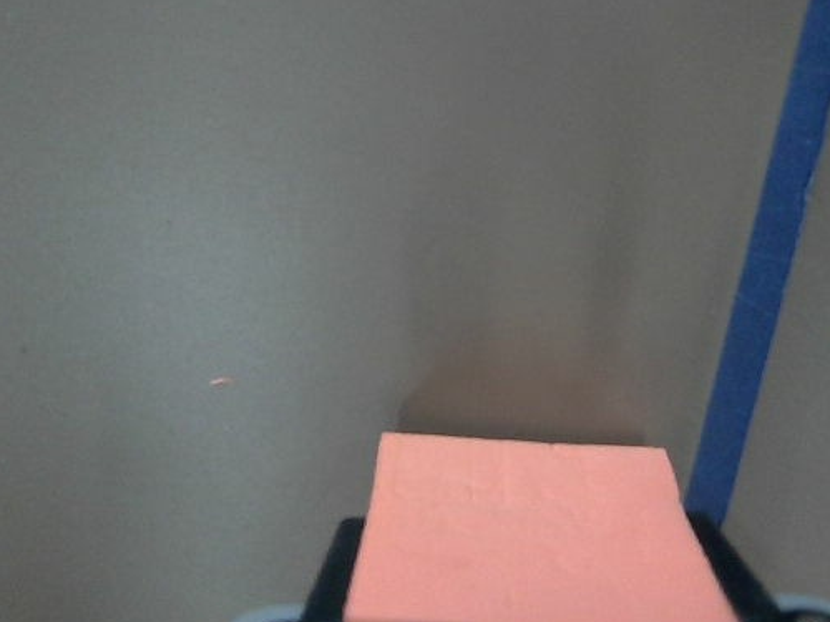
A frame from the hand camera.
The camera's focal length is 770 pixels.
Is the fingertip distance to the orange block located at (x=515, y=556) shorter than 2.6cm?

No

